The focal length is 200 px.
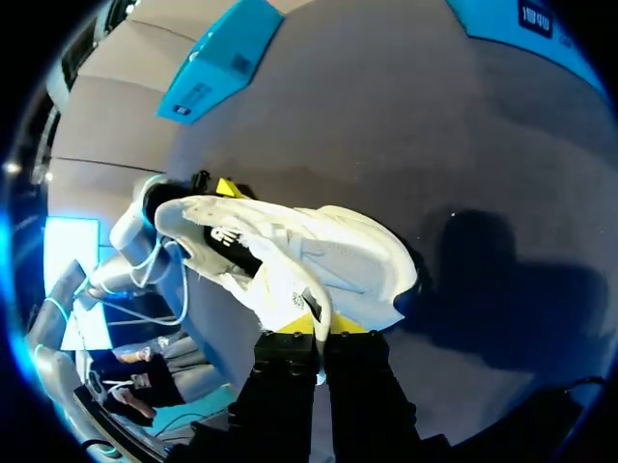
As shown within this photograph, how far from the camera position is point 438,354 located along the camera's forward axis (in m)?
0.138

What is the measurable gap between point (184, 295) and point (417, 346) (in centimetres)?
51.5

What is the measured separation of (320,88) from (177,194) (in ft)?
0.867

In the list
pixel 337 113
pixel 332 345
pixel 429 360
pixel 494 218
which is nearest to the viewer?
pixel 332 345

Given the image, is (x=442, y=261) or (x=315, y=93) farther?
(x=315, y=93)

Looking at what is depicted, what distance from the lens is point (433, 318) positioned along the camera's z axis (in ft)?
0.478

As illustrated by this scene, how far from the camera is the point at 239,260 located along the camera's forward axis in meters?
0.228

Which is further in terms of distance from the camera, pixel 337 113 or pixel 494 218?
pixel 337 113

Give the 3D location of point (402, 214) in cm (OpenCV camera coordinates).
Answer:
(6.9, -2.0, 16.5)

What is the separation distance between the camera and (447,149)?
0.465 feet

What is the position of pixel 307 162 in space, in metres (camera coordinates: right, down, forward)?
(-0.017, -0.086, 0.222)

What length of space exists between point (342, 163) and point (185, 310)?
1.684 feet

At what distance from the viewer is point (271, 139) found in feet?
0.849

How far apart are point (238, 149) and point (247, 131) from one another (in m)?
0.035

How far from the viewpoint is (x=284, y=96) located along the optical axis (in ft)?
0.829

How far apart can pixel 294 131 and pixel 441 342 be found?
0.286m

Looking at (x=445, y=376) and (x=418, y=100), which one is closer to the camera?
(x=445, y=376)

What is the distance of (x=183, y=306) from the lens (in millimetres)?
421

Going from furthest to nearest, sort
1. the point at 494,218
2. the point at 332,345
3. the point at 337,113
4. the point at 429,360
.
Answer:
1. the point at 337,113
2. the point at 429,360
3. the point at 494,218
4. the point at 332,345

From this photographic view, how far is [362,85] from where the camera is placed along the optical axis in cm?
18.5

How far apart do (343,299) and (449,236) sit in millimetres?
101

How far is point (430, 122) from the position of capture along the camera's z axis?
0.149m

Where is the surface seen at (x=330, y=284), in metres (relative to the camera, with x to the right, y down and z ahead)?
(0.005, 0.029, 0.122)
